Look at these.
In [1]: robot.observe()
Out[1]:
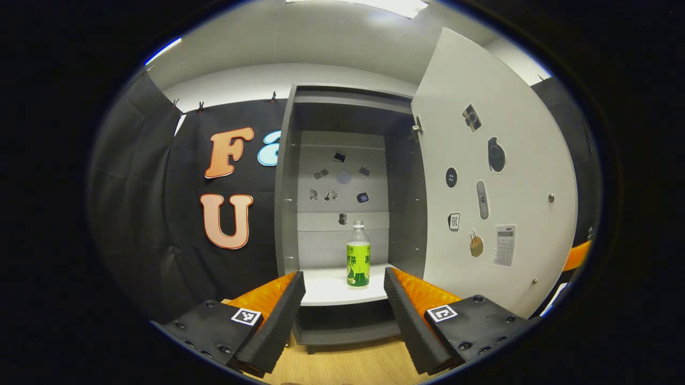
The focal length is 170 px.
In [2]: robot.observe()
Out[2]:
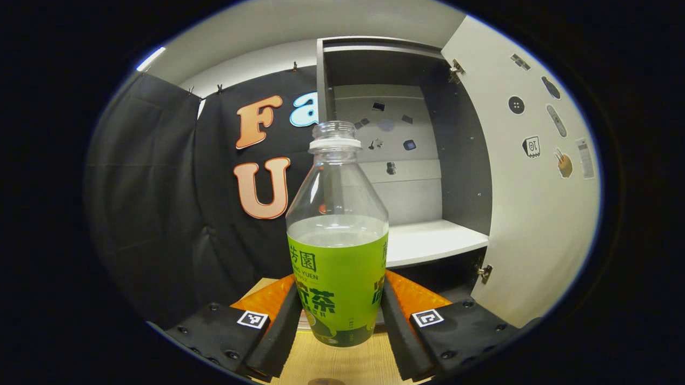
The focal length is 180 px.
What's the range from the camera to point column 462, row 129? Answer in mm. 372 millimeters
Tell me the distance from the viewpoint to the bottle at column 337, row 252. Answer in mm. 82 millimeters
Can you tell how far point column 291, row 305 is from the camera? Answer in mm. 86 millimeters
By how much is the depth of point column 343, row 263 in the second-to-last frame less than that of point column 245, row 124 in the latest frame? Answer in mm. 139 millimeters
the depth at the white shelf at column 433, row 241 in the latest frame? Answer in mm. 345 millimeters
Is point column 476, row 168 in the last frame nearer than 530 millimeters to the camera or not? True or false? True
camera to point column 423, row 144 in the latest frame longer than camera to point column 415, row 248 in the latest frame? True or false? True
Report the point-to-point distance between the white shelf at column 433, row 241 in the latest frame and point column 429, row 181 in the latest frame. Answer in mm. 288 millimeters
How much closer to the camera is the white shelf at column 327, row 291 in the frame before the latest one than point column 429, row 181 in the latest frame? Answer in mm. 185 millimeters
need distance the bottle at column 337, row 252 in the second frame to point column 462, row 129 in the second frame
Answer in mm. 505 millimeters
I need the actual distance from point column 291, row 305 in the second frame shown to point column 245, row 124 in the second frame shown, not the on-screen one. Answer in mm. 958 millimeters
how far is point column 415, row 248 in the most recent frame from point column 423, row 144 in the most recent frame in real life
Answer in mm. 433 millimeters
